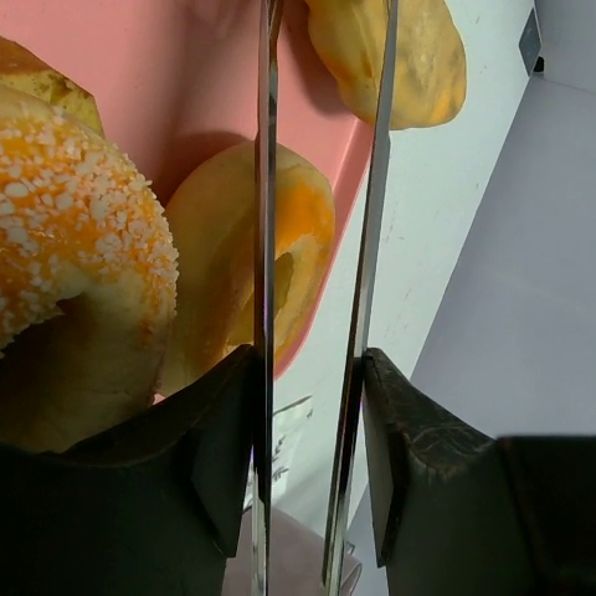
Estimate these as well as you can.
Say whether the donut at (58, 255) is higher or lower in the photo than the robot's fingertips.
higher
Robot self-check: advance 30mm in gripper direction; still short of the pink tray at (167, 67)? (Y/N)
Y
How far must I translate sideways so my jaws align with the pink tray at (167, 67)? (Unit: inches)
left by 1.7in
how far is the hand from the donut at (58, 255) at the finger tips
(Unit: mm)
89mm
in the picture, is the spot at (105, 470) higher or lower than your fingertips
lower
